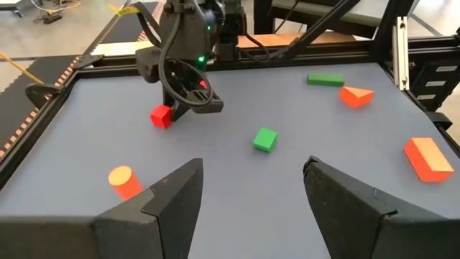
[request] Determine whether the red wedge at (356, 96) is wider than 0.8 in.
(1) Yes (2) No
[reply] (1)
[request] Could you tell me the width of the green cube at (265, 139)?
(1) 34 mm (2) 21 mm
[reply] (1)
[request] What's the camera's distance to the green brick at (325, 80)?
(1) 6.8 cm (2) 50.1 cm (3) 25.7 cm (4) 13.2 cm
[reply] (2)
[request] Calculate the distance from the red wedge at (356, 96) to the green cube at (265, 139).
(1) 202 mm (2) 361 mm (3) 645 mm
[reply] (1)
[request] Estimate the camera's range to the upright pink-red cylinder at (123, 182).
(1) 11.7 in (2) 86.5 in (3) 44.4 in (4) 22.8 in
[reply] (1)
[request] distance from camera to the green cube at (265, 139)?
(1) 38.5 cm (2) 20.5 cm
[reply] (1)
